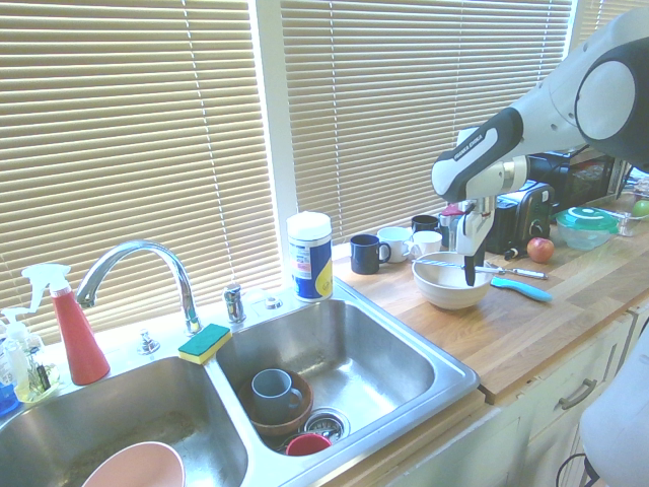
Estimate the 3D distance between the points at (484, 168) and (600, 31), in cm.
24.1
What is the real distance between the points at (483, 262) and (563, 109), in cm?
51.9
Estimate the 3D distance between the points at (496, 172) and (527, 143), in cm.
16.0
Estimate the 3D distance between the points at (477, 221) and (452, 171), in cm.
17.9
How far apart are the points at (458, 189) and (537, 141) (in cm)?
17.7
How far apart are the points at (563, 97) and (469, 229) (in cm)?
35.7
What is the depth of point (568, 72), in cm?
47.9
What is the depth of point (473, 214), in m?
0.846
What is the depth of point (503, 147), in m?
0.585
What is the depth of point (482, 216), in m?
0.863
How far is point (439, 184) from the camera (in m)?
0.743
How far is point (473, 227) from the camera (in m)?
0.816
